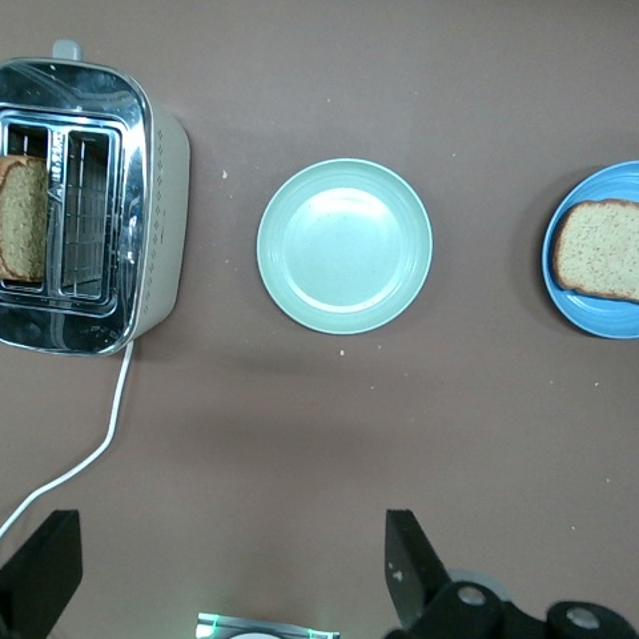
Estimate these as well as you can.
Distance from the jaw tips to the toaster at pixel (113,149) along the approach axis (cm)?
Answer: Approximately 27.7 centimeters.
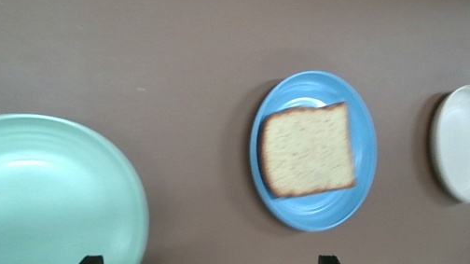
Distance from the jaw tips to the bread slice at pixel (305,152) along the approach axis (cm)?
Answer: Approximately 27.6 centimeters.
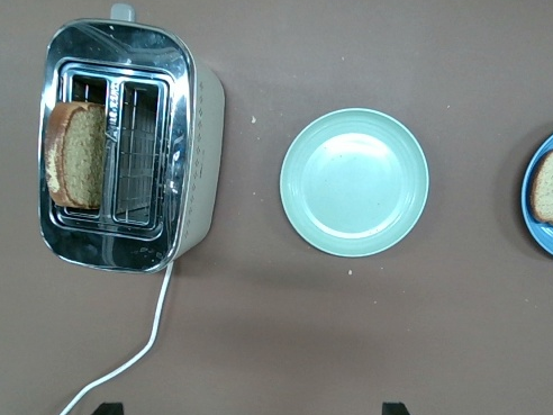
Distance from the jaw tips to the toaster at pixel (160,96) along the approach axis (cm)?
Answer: Approximately 27.5 centimeters.
